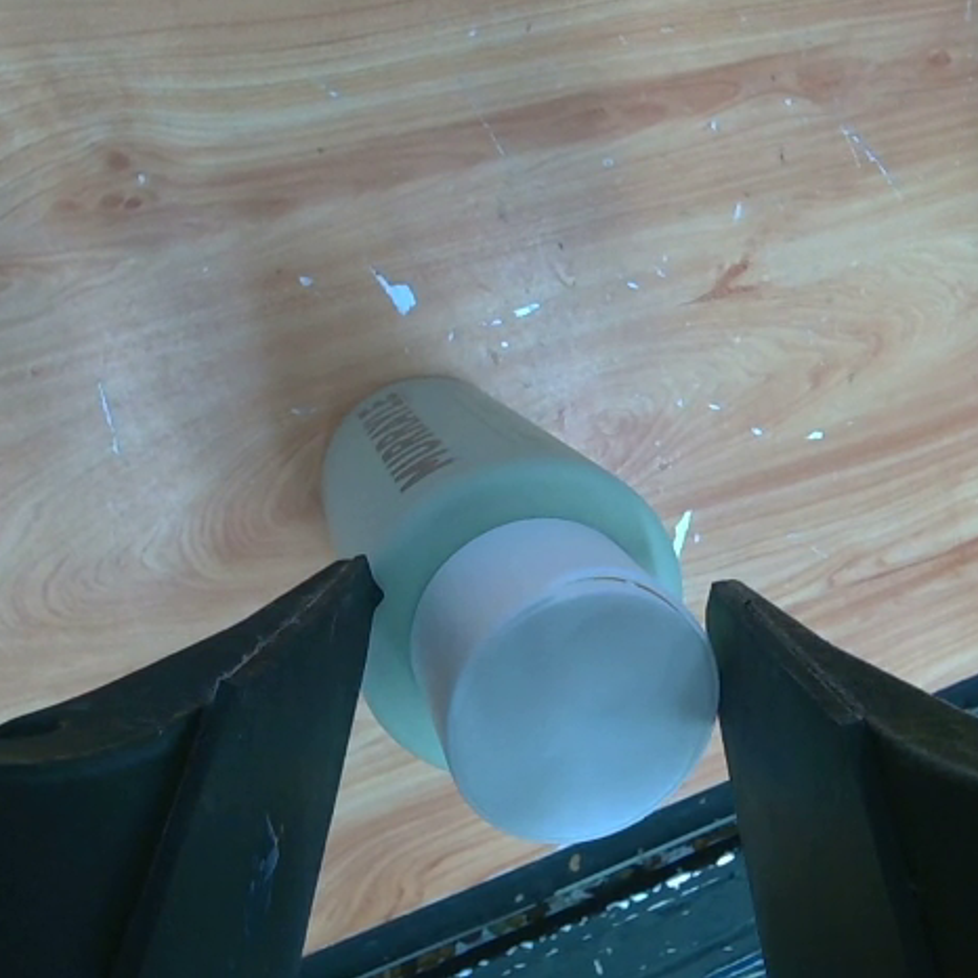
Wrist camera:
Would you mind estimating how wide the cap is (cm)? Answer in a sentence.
My estimate is 4 cm.

